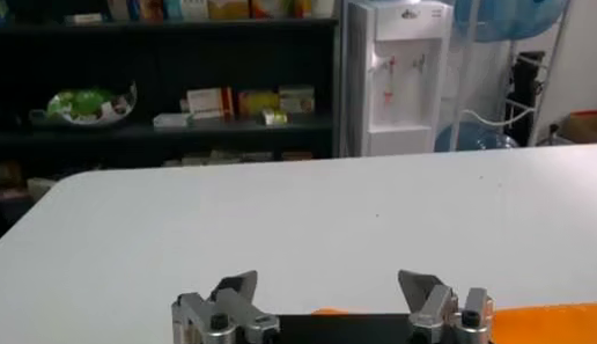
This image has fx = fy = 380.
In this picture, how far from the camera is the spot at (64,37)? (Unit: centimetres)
About 154.4 centimetres from the camera.

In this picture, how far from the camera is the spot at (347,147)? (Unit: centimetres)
About 165.6 centimetres from the camera.

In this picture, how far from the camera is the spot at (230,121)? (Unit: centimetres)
About 159.2 centimetres from the camera.

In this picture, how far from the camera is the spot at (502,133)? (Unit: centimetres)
About 170.1 centimetres from the camera.

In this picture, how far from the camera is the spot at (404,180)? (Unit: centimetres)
About 40.1 centimetres from the camera.

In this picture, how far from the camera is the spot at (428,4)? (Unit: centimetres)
About 124.4 centimetres from the camera.

